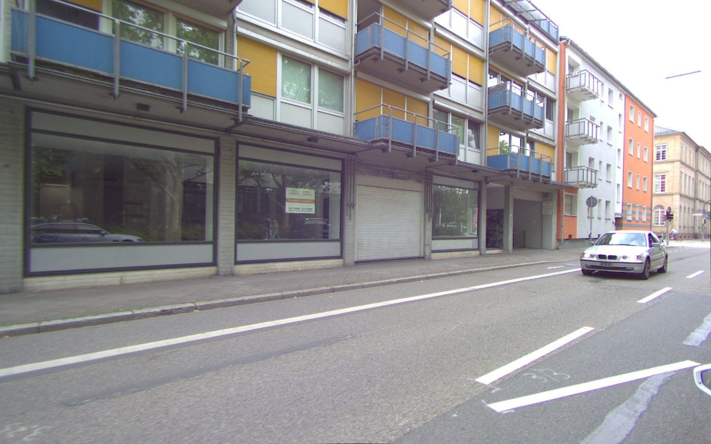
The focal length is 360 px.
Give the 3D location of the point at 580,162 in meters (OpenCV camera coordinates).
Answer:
(15.00, -4.01, 24.65)

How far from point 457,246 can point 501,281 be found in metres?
6.44

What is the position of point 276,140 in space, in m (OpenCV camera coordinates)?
(-2.24, -2.24, 10.02)

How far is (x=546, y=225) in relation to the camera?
22231 mm

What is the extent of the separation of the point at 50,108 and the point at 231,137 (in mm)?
3534

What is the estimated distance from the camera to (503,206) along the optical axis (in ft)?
61.5

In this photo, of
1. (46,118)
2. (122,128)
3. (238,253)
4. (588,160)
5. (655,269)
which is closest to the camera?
(46,118)

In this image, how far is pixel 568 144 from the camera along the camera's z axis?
23.3m

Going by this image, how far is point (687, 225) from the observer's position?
55.9m

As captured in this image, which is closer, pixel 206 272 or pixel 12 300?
pixel 12 300

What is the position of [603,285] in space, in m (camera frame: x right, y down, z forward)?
(6.25, 1.48, 9.30)

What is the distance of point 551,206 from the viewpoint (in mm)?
22274

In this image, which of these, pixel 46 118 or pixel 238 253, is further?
pixel 238 253

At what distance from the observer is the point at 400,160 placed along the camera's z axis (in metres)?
13.4

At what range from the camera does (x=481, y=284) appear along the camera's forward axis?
362 inches

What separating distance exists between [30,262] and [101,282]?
120cm

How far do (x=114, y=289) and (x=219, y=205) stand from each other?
2.84 m

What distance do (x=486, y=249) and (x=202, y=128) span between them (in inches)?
554

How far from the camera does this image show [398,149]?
1146 cm

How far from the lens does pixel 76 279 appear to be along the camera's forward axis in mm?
7378

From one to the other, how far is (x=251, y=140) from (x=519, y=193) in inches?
638

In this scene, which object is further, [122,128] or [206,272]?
[206,272]

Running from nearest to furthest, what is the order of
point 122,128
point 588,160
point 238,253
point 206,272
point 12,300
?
point 12,300 < point 122,128 < point 206,272 < point 238,253 < point 588,160
